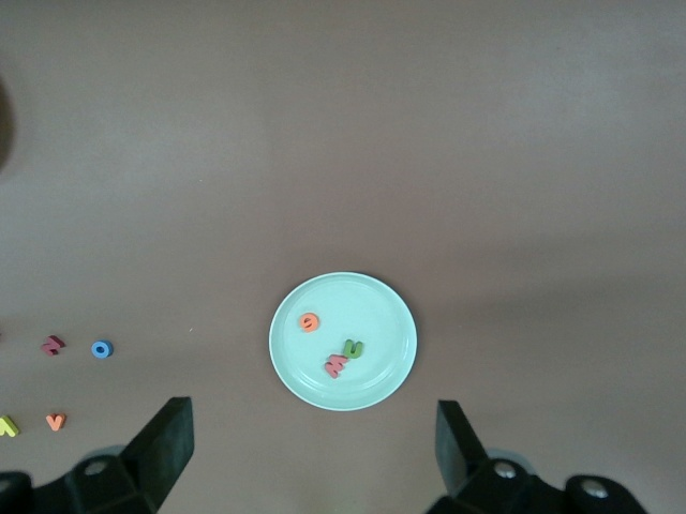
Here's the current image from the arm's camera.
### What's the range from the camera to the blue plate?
About 0.567 m.

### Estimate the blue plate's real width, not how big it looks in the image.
About 0.198 m.

